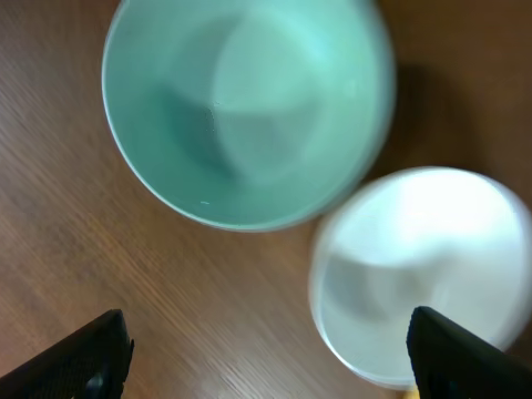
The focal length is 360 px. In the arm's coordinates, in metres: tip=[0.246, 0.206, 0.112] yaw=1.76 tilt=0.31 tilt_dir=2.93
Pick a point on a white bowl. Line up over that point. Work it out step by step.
White bowl: at (428, 243)
Where the gripper would land: (246, 221)
Gap right in the picture ≈ 0.112 m
Gap up in the picture ≈ -0.014 m
Picture right, in the arm's axes = (cos(yaw), sin(yaw)) = (cos(1.76), sin(1.76)) = (-0.188, 0.982)
Picture up, in the arm's axes = (-sin(yaw), cos(yaw)) = (-0.982, -0.188)
Move = gap right · picture right + gap up · picture up = 0.112 · (-0.188, 0.982) + (-0.014) · (-0.982, -0.188) = (-0.007, 0.113) m
New position = tip + move = (0.246, 0.206) + (-0.007, 0.113) = (0.239, 0.319) m
Length of the move = √((-0.007)² + 0.113²) = 0.113 m
Lined up before moving (within 0.02 m)? 0.113 ≥ 0.02, so no
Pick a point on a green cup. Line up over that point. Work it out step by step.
Green cup: at (247, 82)
Where the gripper would land: (246, 221)
Gap right in the picture ≈ 0.001 m
Gap up in the picture ≈ 0.078 m
Picture right, in the arm's axes = (cos(yaw), sin(yaw)) = (cos(1.76), sin(1.76)) = (-0.188, 0.982)
Picture up, in the arm's axes = (-sin(yaw), cos(yaw)) = (-0.982, -0.188)
Move = gap right · picture right + gap up · picture up = 0.001 · (-0.188, 0.982) + 0.078 · (-0.982, -0.188) = (-0.077, -0.014) m
New position = tip + move = (0.246, 0.206) + (-0.077, -0.014) = (0.169, 0.192) m
Length of the move = √((-0.077)² + (-0.014)²) = 0.078 m
Lined up before moving (within 0.02 m)? 0.078 ≥ 0.02, so no
